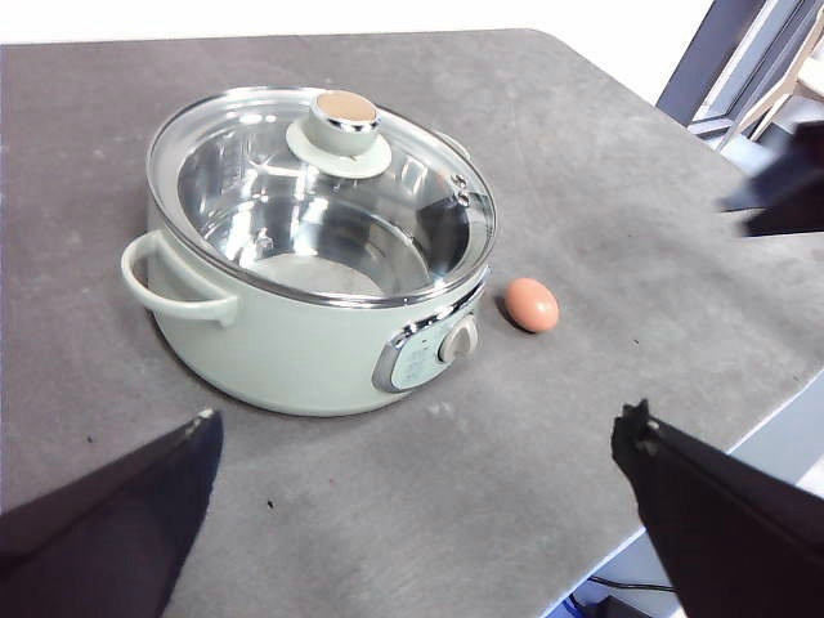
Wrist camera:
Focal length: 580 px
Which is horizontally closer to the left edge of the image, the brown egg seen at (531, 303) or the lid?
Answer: the lid
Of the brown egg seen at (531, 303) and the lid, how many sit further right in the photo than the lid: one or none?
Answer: one
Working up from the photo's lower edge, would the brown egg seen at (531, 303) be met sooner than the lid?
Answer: yes
